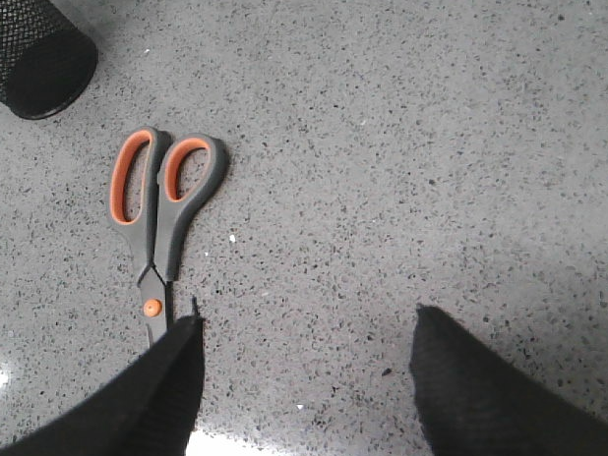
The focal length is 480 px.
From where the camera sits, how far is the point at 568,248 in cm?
22.6

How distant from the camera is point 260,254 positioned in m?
0.272

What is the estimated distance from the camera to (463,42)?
28.0 centimetres

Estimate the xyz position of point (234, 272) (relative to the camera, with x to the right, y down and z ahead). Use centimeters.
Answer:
(-3.9, 2.5, 27.3)

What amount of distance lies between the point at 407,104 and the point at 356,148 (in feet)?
0.128

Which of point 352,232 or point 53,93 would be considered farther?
point 53,93

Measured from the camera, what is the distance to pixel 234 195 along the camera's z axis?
291mm

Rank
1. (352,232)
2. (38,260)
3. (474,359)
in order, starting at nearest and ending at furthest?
(474,359), (352,232), (38,260)

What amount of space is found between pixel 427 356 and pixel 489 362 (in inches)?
0.74

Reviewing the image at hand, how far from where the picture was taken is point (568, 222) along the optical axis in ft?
0.753

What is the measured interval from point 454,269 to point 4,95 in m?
0.332

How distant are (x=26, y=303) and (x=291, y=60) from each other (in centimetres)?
22.8

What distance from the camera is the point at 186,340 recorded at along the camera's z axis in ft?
0.325

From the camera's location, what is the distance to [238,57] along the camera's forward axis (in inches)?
12.91

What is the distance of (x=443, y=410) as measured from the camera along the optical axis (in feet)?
0.318

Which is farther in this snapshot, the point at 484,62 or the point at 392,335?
the point at 484,62

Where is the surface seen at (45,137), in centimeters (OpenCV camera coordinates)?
(-18.8, -6.6, 35.5)

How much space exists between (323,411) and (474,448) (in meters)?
0.162

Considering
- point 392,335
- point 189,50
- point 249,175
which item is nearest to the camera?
point 392,335

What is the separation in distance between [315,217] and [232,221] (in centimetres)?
5.1

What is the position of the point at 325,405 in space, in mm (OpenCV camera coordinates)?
(10, 85, 235)

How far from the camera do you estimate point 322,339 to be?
0.806ft

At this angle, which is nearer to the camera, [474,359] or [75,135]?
[474,359]
